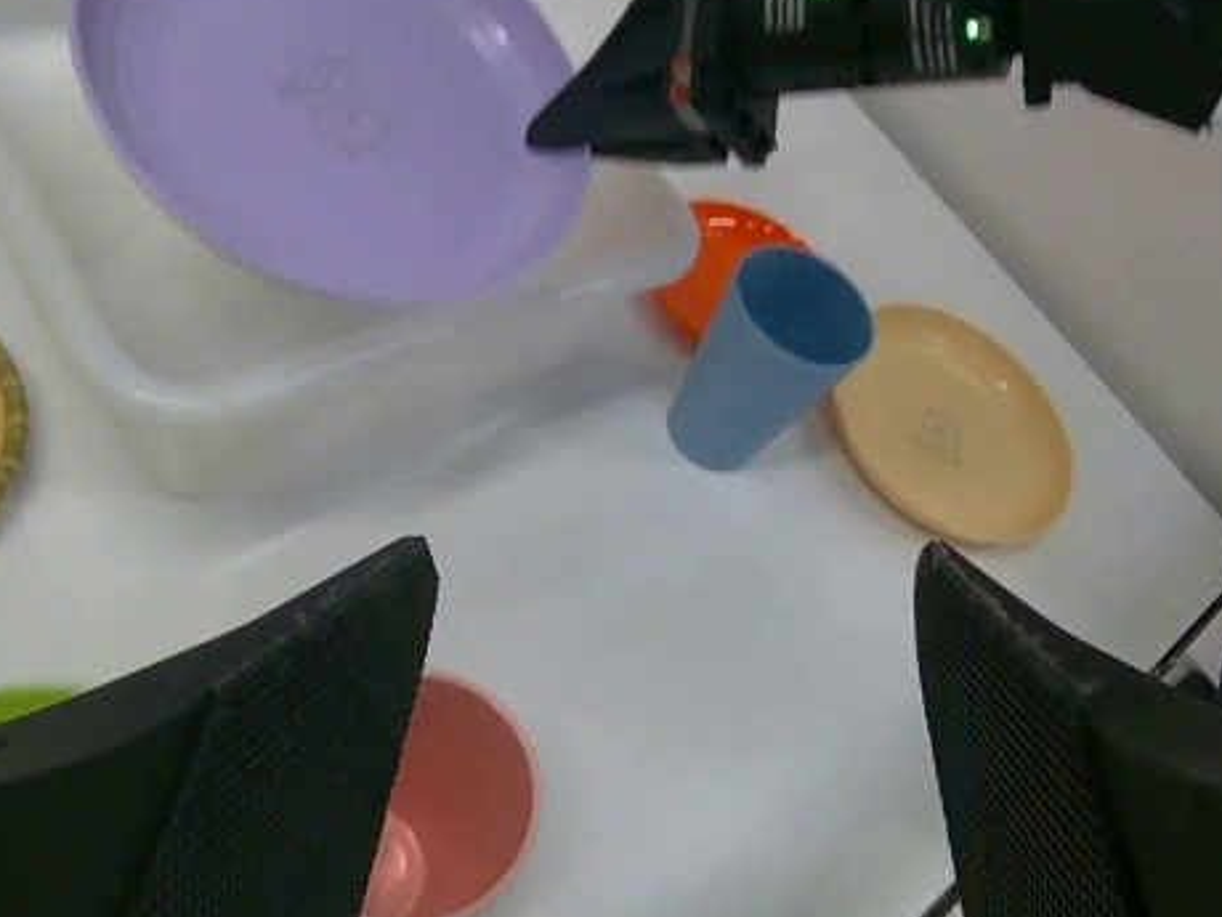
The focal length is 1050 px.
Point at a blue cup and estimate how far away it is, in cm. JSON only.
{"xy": [747, 368], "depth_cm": 55.9}
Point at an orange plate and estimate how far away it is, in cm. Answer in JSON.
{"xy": [729, 229], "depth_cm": 75.9}
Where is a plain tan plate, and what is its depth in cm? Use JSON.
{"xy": [949, 426], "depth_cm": 75.0}
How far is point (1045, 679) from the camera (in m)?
0.09
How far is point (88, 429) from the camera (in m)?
0.50
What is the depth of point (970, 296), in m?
0.86
